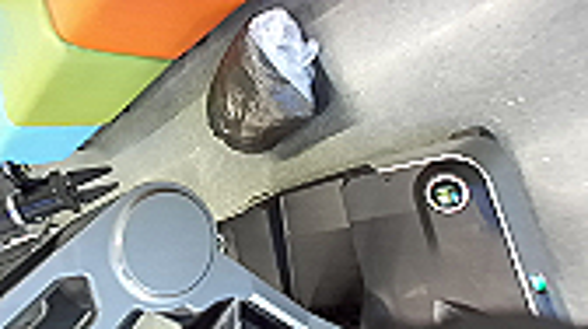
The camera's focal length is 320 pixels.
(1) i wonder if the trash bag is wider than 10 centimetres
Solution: Yes
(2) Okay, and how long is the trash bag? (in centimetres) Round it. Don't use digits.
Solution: Thirty-six centimetres
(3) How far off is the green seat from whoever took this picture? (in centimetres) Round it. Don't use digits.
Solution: One hundred centimetres
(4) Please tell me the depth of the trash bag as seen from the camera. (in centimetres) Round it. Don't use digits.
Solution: Seventy-six centimetres
